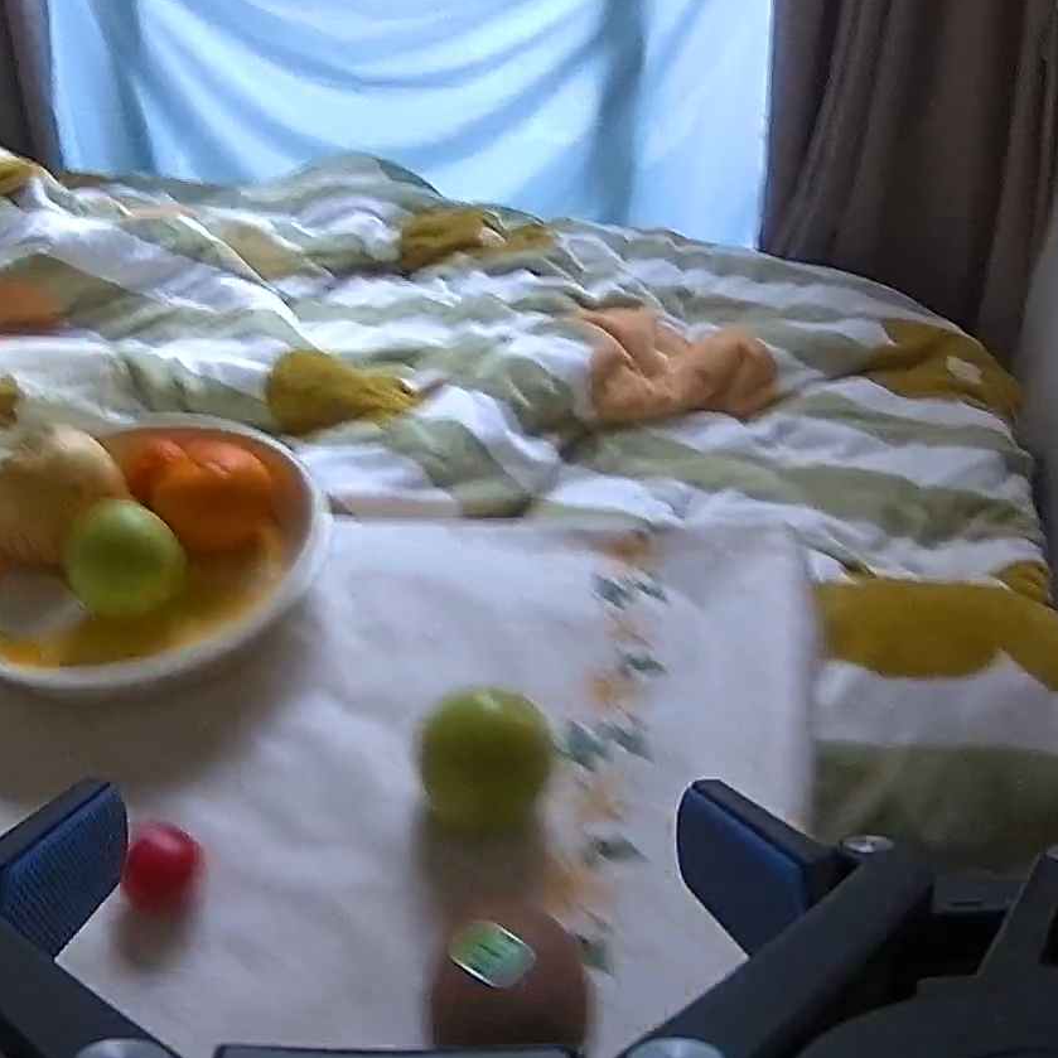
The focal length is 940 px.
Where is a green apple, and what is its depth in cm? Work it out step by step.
Position in the image: (486, 757)
Endpoints: (483, 837), (489, 687)
Span in the image = sqrt((489 - 483)**2 + (837 - 687)**2) = 150 px
Real span ~ 5.4 cm
Depth = focal length * real span / span in the image = 940 * 5.4 / 150 = 33.8 cm
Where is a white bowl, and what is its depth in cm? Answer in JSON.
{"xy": [299, 561], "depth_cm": 41.3}
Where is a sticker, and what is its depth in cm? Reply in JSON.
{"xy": [492, 952], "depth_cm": 26.4}
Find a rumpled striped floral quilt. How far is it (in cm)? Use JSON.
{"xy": [507, 358], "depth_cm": 87.4}
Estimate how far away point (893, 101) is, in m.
1.089
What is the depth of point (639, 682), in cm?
39.5
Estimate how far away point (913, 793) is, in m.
0.483
